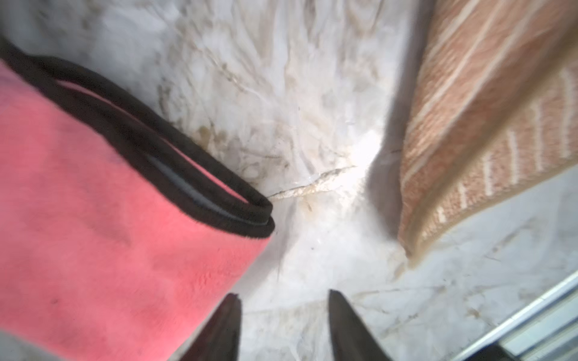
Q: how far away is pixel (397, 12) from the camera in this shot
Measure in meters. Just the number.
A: 0.09
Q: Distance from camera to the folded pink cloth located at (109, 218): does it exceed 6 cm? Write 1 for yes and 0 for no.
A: 1
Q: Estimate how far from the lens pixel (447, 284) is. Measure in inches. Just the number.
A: 6
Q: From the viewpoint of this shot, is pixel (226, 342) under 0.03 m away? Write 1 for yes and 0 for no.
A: 0
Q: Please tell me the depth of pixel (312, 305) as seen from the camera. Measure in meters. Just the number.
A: 0.14
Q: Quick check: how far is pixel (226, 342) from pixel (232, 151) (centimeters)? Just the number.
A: 8
